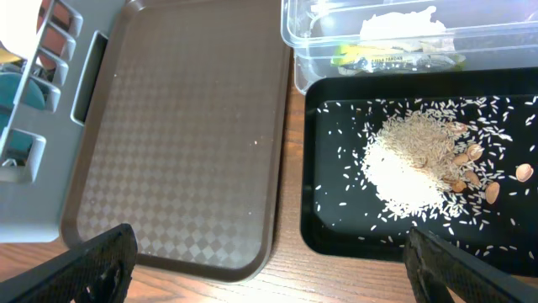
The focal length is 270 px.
Question: Please report the left/right offset of the shallow black rectangular tray at (333, 225) from the gripper.
a. left: 7 centimeters
b. right: 7 centimeters
Answer: b. right: 7 centimeters

Question: How far must the fingertips go to be at the dark brown plastic serving tray at (176, 171)?
a. 20 centimeters
b. 42 centimeters
c. 29 centimeters
Answer: c. 29 centimeters

Question: Estimate the camera's range to the shallow black rectangular tray at (333, 225).
a. 61 centimeters
b. 30 centimeters
Answer: b. 30 centimeters

